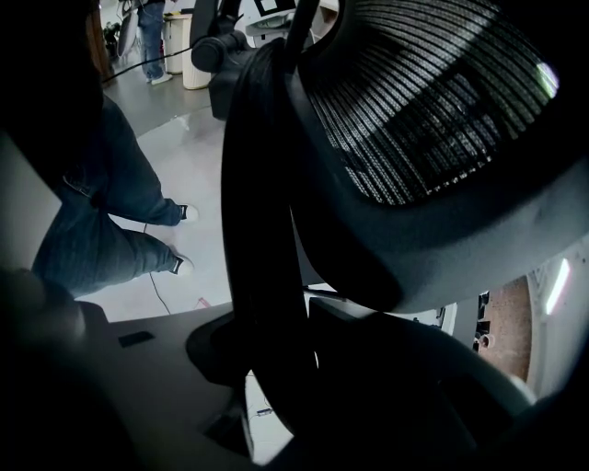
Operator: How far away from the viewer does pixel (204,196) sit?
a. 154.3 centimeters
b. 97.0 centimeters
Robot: b. 97.0 centimeters
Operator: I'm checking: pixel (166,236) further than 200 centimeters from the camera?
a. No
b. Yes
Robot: a. No
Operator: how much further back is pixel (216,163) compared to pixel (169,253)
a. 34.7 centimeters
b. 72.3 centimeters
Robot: a. 34.7 centimeters
